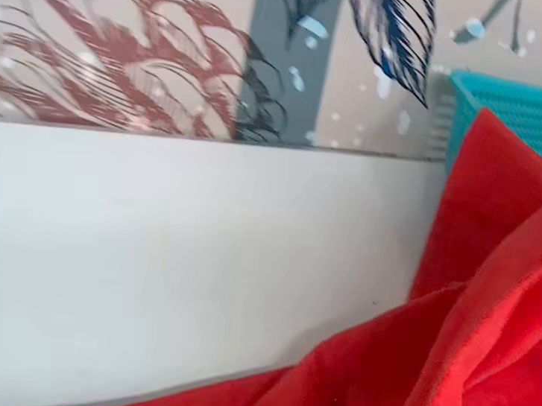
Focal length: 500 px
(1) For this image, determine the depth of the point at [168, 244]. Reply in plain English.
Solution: Seen from the camera, the point at [168, 244] lies at a depth of 41.2 cm.
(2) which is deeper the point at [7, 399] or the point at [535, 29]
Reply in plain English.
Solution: Out of the point at [7, 399] and the point at [535, 29], the one further from the camera is the point at [535, 29].
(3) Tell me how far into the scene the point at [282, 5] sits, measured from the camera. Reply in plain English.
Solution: The depth of the point at [282, 5] is 50.7 cm.
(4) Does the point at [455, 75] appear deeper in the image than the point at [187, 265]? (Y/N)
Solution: Y.
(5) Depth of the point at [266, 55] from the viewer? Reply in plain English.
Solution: The camera depth at the point at [266, 55] is 53.1 cm.
